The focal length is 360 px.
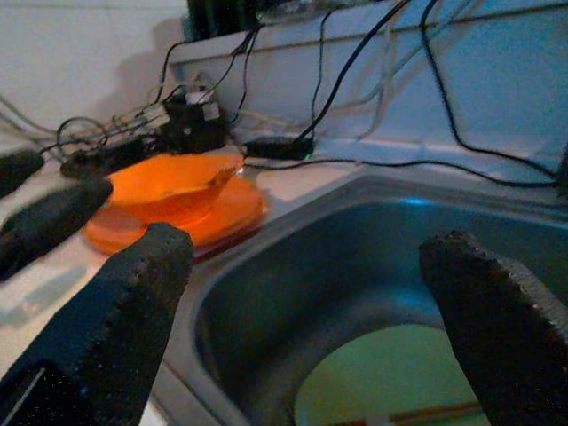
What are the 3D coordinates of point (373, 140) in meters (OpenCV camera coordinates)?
(0.148, -0.112, 0.584)

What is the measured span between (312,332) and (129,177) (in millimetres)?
330

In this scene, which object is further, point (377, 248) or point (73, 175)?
point (73, 175)

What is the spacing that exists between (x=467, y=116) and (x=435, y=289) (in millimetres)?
441

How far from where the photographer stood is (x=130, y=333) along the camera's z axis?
6.6 cm

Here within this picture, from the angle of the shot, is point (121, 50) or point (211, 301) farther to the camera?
point (121, 50)

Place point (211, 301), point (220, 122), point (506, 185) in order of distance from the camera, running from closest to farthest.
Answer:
point (211, 301)
point (506, 185)
point (220, 122)

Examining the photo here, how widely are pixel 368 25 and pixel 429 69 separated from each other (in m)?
0.106

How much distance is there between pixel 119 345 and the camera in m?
0.063

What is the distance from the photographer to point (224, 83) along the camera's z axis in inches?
32.14

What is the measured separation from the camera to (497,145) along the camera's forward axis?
45.3 centimetres

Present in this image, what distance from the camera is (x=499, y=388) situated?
72 mm

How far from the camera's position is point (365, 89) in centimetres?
54.8

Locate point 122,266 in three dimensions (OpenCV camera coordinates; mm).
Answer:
(-33, 12, 73)

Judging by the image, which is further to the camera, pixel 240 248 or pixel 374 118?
pixel 374 118

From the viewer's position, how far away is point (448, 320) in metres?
0.090

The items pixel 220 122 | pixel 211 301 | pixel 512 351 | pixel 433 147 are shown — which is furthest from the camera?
pixel 220 122

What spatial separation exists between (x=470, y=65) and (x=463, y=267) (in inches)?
17.18

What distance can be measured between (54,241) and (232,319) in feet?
0.643

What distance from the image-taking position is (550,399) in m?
0.060

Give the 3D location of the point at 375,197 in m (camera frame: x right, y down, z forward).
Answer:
(0.124, -0.015, 0.475)

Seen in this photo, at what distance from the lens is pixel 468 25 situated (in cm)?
41.4

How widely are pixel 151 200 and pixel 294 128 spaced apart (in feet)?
1.232
